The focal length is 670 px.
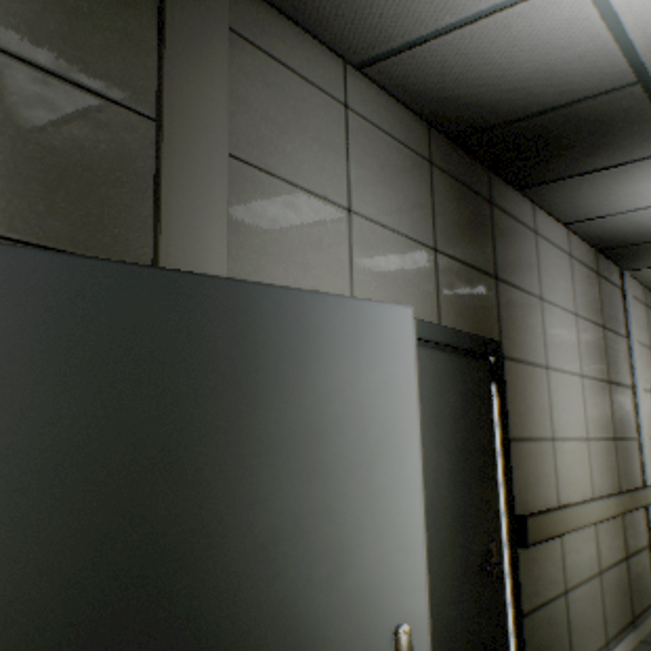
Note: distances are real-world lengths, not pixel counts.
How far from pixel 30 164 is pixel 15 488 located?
820 mm

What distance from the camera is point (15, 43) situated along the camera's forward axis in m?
1.67

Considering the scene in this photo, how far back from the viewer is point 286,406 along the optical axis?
187 centimetres

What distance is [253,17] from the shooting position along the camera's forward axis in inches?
99.2

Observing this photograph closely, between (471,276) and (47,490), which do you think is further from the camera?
(471,276)

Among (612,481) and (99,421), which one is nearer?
(99,421)

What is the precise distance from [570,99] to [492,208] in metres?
0.96

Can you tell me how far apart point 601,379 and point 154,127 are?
16.2ft

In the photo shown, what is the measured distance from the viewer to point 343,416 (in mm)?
1996

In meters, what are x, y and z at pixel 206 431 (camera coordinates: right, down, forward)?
(-0.31, 0.27, 1.70)

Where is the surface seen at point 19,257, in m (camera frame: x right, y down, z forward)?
(-0.69, -0.15, 1.45)

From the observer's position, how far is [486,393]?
3865 millimetres

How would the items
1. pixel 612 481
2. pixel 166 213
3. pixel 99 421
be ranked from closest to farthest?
pixel 99 421
pixel 166 213
pixel 612 481

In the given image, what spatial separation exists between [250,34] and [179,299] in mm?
1305

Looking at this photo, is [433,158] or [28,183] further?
[433,158]

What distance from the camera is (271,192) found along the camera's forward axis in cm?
249

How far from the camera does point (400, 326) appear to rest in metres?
2.21

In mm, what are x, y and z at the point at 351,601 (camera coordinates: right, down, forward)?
(65, 775, 1917)

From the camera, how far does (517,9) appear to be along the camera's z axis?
2720 mm

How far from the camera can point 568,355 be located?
207 inches

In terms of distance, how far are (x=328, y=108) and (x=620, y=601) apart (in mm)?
4698

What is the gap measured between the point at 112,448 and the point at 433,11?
2137 mm

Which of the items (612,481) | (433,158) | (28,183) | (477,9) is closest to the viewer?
(28,183)
